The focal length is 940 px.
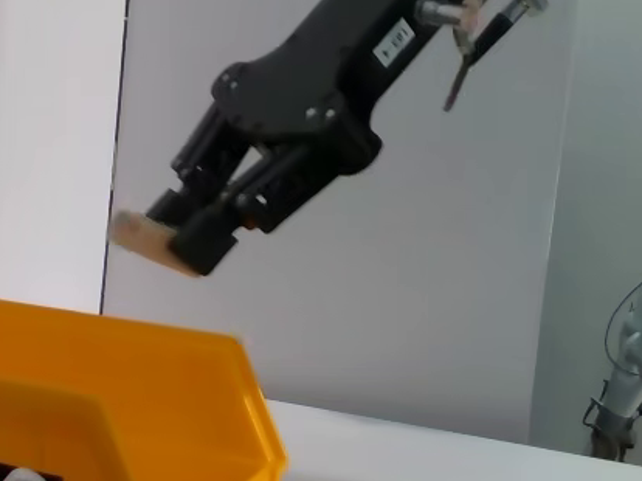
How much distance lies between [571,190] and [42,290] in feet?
4.793

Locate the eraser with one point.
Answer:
[143,238]

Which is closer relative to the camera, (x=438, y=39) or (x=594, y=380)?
(x=438, y=39)

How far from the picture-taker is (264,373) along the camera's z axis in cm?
85.2

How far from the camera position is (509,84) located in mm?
789

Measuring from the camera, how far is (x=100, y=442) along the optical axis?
0.369 meters

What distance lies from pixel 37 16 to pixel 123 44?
0.128 m

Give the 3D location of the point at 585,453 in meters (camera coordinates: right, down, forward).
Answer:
(0.573, 0.463, 2.041)

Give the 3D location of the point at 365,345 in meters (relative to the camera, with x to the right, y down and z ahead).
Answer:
(0.039, 0.092, 0.831)

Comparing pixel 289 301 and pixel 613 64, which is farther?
pixel 613 64

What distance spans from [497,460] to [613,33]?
1482mm

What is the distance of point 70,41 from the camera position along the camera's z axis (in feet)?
2.533

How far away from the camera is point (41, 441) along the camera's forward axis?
381 mm

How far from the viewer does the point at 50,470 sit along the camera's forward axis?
1.251 ft

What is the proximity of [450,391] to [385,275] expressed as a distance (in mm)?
116

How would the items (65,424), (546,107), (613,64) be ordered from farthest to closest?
1. (613,64)
2. (546,107)
3. (65,424)

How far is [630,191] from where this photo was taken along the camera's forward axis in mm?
1996

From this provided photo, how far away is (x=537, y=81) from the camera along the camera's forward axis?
2.576 feet
